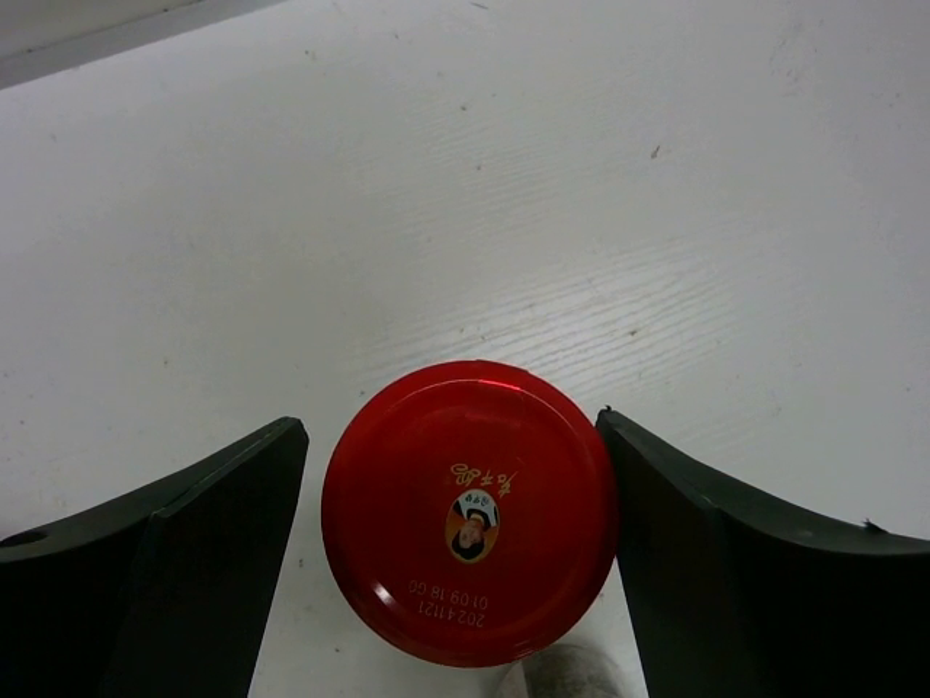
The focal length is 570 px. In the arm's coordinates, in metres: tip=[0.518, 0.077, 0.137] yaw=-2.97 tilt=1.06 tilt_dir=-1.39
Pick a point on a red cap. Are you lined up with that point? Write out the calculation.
Red cap: pixel (468, 508)
Spot straight below the gripper: (448, 428)
Offset right in the picture ≈ 0.006 m
Offset up in the picture ≈ -0.018 m
Picture right, in the arm's axes = (cos(yaw), sin(yaw)) = (cos(-2.97), sin(-2.97)) = (-0.985, -0.171)
Picture up, in the arm's axes = (-sin(yaw), cos(yaw)) = (0.171, -0.985)
Move = offset right * picture right + offset up * picture up = 0.006 * (-0.985, -0.171) + (-0.018) * (0.171, -0.985) = (-0.009, 0.017) m
Goal = tip + move = (0.518, 0.077) + (-0.009, 0.017) = (0.509, 0.094) m
Length of the move = sqrt((-0.009)^2 + 0.017^2) = 0.019 m
Lined up (within 0.02 m)? 0.019 < 0.02, so yes
